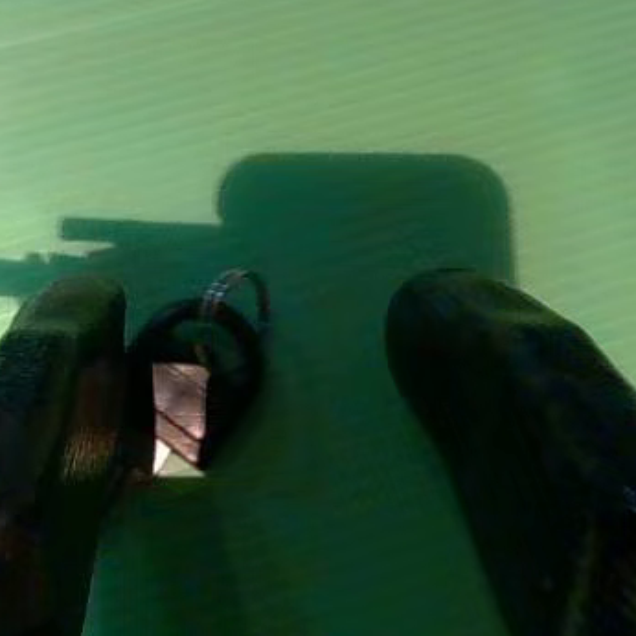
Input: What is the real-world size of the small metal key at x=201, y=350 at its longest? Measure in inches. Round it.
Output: 1 inch
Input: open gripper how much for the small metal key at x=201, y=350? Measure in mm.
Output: 18 millimeters
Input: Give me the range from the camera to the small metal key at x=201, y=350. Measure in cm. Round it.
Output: 10 centimeters
